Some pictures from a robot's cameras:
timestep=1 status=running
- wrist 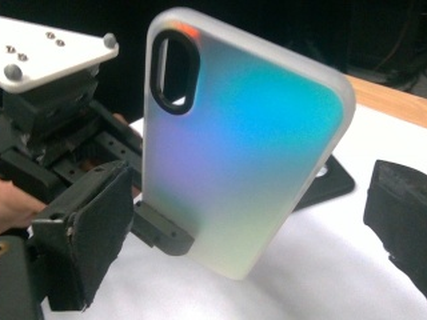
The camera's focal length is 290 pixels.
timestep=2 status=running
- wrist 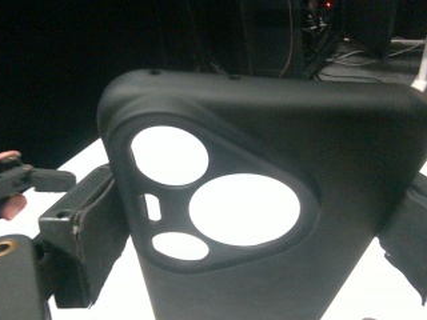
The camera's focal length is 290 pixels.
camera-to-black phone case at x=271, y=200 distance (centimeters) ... 7.2
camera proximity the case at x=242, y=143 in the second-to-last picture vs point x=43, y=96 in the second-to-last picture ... case at x=242, y=143 in the second-to-last picture
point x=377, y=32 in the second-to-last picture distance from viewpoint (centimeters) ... 134.7
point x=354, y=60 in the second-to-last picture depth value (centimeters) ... 149.2
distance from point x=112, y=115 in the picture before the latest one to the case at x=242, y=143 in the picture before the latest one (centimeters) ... 12.9
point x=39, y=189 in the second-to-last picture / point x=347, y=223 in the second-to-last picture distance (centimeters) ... 28.0
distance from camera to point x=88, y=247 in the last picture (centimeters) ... 7.0
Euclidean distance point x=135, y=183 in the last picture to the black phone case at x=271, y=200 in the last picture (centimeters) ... 3.4
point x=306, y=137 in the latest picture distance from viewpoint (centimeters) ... 6.2
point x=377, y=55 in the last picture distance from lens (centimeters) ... 158.4
